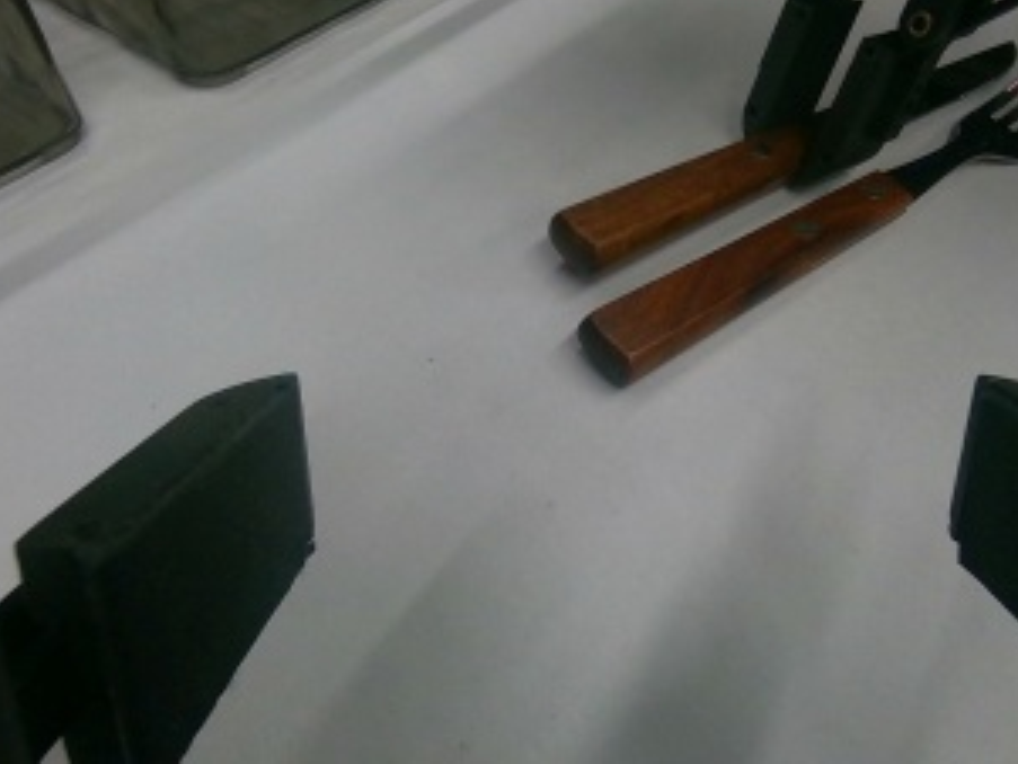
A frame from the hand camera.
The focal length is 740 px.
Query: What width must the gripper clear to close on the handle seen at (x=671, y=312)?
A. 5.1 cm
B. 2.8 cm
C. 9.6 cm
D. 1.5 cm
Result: D. 1.5 cm
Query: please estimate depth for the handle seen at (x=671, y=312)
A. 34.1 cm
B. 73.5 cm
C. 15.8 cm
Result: C. 15.8 cm
